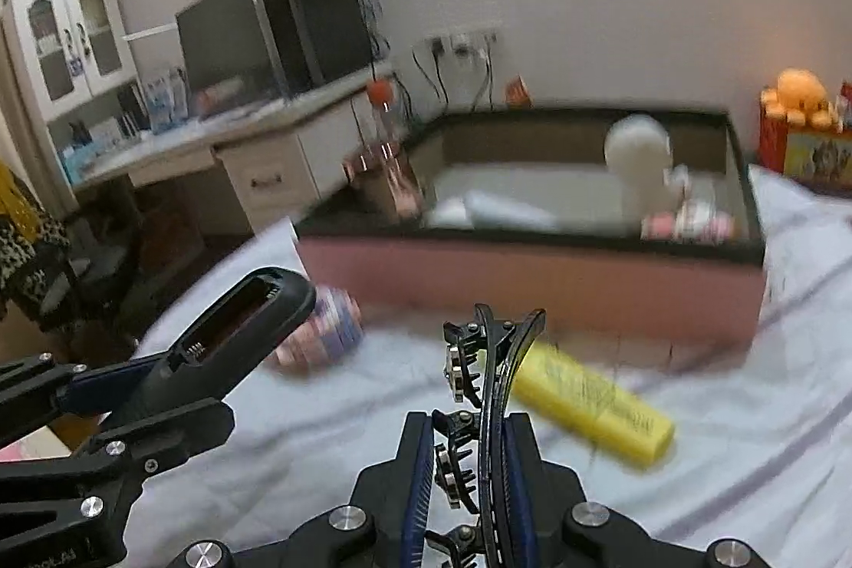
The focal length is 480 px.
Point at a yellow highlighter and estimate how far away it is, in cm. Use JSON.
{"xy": [551, 384], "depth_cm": 19.9}
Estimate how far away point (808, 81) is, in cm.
80.5
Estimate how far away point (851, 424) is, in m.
0.150
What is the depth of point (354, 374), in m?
0.246
